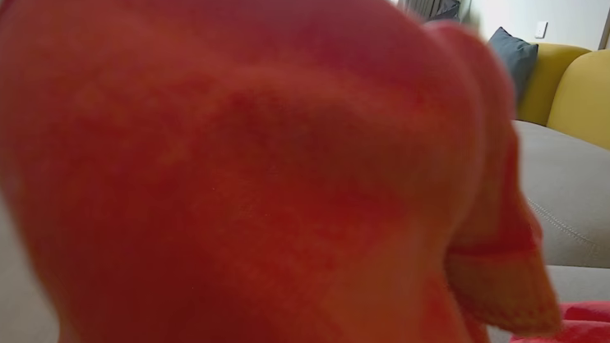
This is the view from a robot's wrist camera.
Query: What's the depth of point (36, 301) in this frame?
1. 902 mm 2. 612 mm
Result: 1.
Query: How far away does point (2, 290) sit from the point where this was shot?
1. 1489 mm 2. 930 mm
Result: 2.
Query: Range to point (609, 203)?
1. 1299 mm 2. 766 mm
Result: 2.
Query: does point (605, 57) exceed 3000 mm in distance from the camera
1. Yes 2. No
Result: 2.
